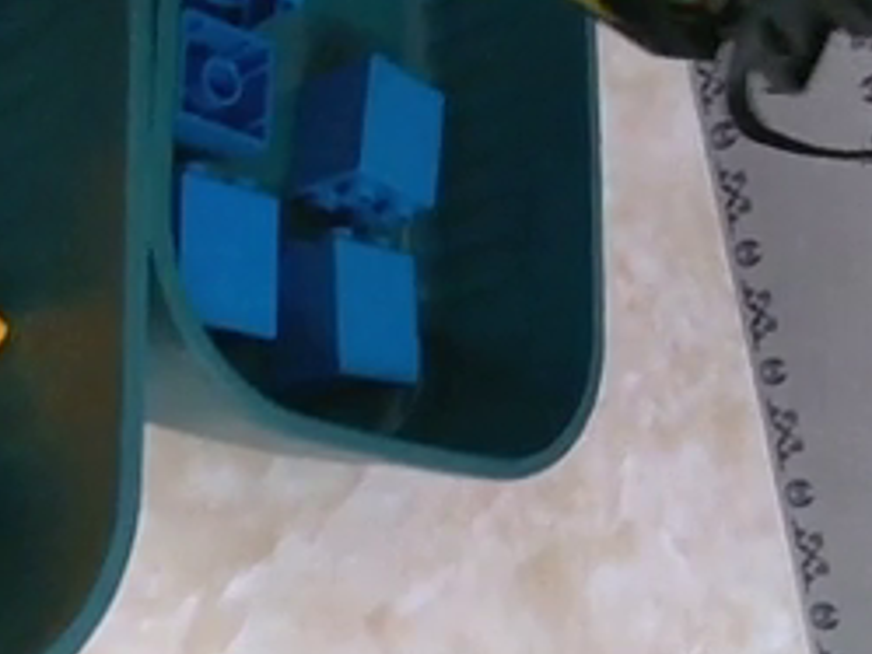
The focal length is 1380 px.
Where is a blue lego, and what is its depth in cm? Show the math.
Location: (369, 120)
Edges: (297, 136), (440, 149)
Span in pixels = sqrt((440 - 297)^2 + (149 - 136)^2) = 144 px
Real span ≈ 4.3 cm
Distance from the camera = focal length * real span / span in pixels = 1380 * 4.3 / 144 = 41.2 cm
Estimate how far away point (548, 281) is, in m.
0.41
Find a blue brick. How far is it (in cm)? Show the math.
Location: (348, 292)
Edges: (348, 236), (348, 379)
Span in pixels = 379 - 236 = 143 px
Real span ≈ 4.0 cm
Distance from the camera = focal length * real span / span in pixels = 1380 * 4.0 / 143 = 38.6 cm
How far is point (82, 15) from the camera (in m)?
0.31
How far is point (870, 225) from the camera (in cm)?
63.0
